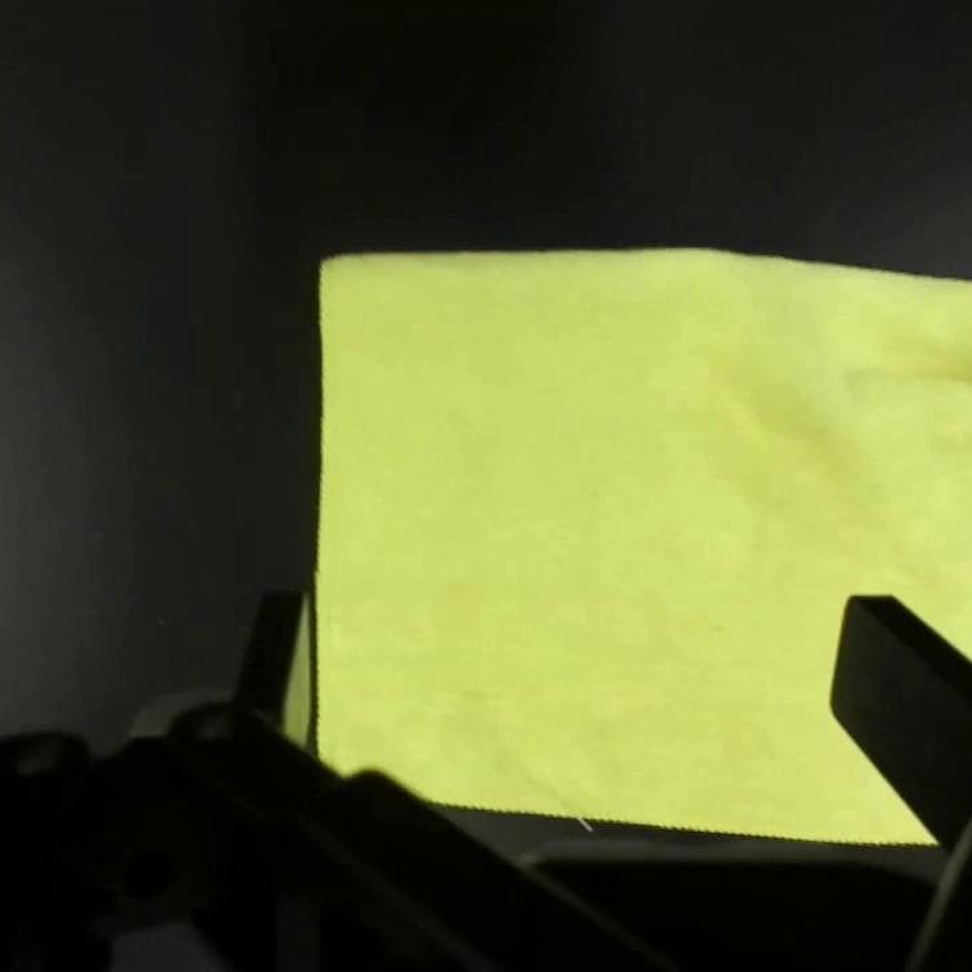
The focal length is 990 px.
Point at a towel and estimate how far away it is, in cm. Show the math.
Position in the image: (600, 513)
Edge pixels: (769, 835), (791, 261)
Apparent span = √((791 - 769)² + (835 - 261)²) = 574 px
Real span ≈ 19.0 cm
Depth = focal length × real span / apparent span = 990 × 19.0 / 574 = 32.8 cm
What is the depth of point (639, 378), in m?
0.325
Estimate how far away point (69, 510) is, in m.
0.365
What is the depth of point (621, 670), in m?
0.335
